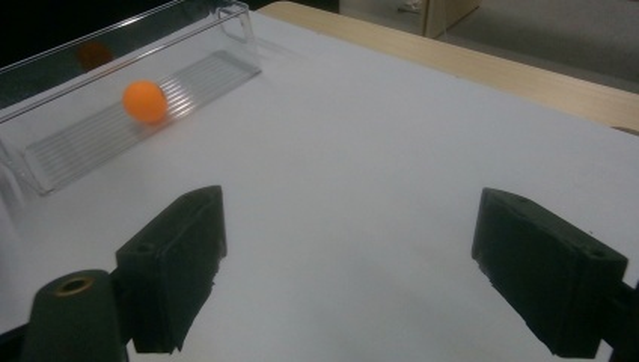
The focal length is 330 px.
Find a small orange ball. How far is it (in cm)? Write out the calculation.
Position in the image: (145, 103)
Edge pixels: (144, 80), (144, 122)
Apparent span = 122 - 80 = 42 px
Real span: about 4.2 cm
Distance = focal length * real span / apparent span = 330 * 4.2 / 42 = 33.0 cm
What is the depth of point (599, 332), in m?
0.066
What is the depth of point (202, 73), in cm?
33.4
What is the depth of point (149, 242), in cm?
6.6
